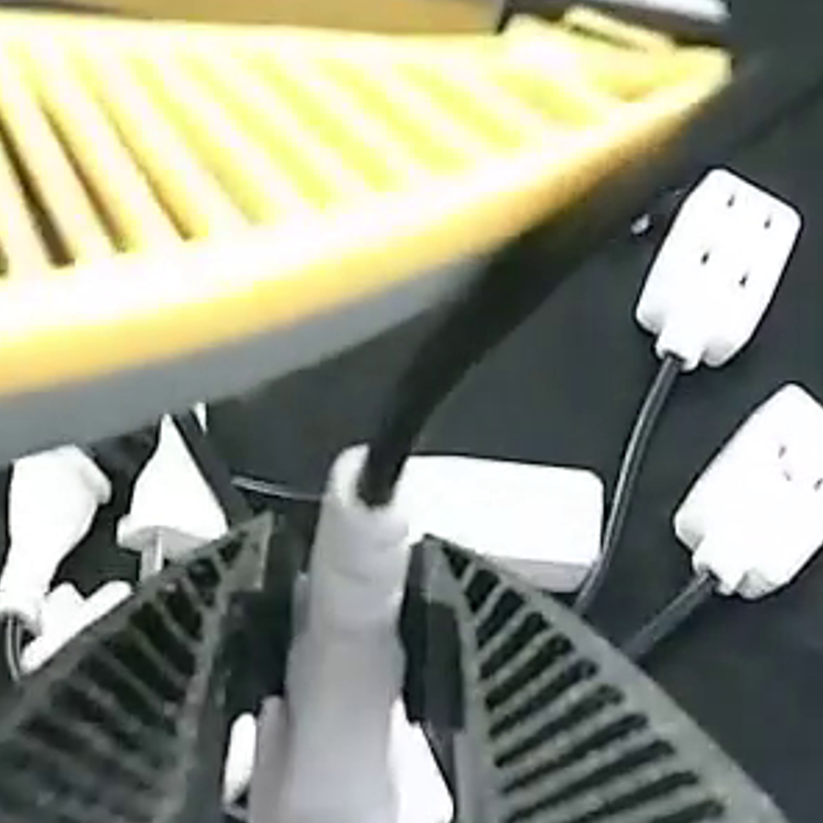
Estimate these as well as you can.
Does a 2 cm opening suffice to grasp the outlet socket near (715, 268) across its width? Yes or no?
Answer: No.
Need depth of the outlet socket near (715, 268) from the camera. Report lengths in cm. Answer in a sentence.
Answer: The estimated depth of the outlet socket near (715, 268) from the camera is 33.4 cm.
